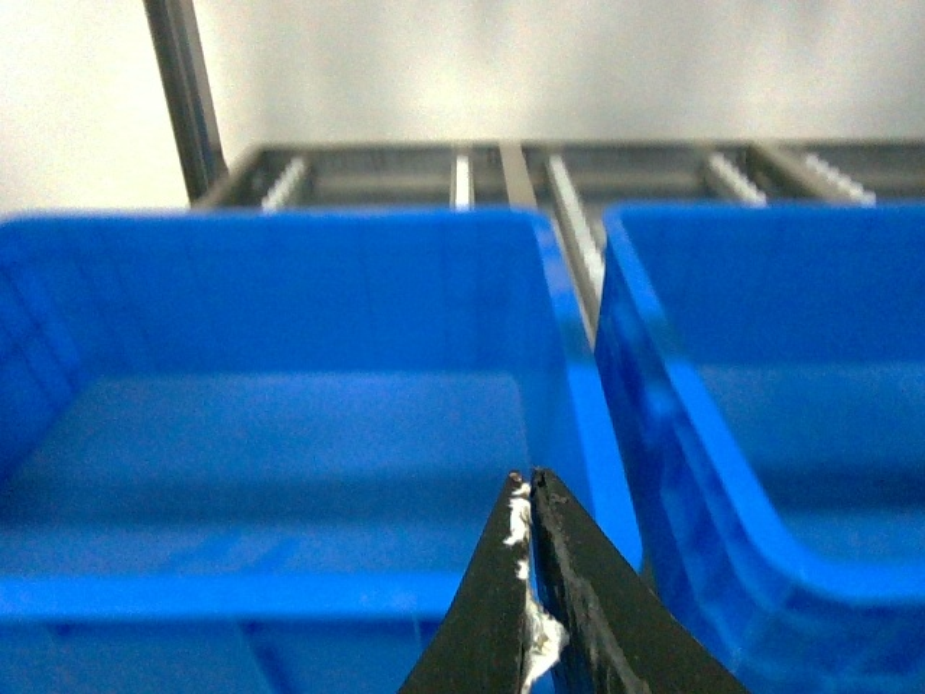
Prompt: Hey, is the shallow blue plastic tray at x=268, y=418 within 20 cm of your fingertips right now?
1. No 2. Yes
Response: 1. No

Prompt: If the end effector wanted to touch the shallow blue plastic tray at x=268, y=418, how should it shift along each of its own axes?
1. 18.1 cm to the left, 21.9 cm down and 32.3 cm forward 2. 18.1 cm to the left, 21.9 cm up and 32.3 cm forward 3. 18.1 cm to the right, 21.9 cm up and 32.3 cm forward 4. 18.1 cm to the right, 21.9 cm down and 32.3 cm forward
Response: 1. 18.1 cm to the left, 21.9 cm down and 32.3 cm forward

